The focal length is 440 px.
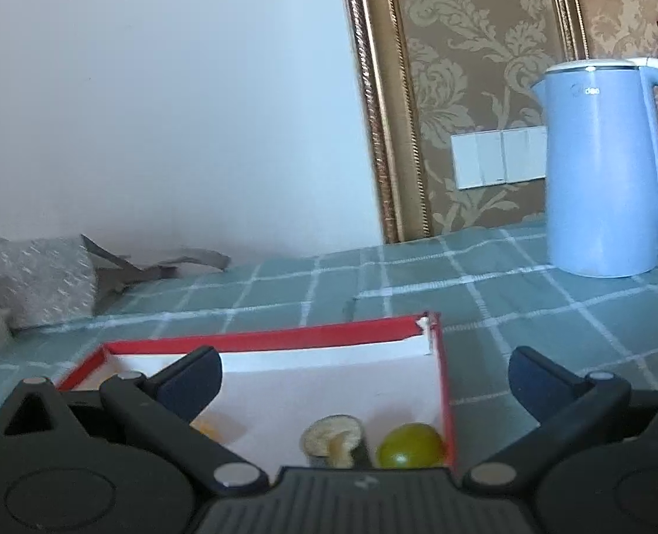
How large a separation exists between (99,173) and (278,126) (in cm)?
39.1

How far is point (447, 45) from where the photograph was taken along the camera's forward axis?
0.617 m

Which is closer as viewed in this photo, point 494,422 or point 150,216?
point 494,422

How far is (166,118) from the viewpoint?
75.9cm

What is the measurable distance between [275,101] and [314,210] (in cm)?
21.2

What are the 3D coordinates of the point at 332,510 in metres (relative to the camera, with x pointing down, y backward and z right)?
(0.032, -0.051, 0.000)

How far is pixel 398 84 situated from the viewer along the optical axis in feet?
2.079

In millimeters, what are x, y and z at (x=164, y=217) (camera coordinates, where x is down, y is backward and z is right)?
(-94, -817, -324)

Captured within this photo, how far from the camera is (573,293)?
0.384 m

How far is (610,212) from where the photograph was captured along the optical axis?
38.3cm

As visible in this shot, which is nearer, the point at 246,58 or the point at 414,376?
the point at 414,376

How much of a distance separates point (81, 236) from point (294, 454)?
440mm

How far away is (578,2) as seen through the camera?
56.8 cm

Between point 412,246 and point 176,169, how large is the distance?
0.473 m

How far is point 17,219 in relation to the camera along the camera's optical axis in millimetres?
841

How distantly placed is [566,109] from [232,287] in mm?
471

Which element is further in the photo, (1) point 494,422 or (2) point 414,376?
(2) point 414,376

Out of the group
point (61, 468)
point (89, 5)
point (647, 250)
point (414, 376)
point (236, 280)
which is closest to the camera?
point (61, 468)

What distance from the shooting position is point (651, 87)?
336 millimetres

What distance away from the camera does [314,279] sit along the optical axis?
56.5 centimetres

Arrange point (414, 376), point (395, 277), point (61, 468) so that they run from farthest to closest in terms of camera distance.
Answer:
point (395, 277), point (414, 376), point (61, 468)

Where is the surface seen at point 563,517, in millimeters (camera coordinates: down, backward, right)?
(33, -44, 29)

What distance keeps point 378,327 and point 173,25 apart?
2.319 feet
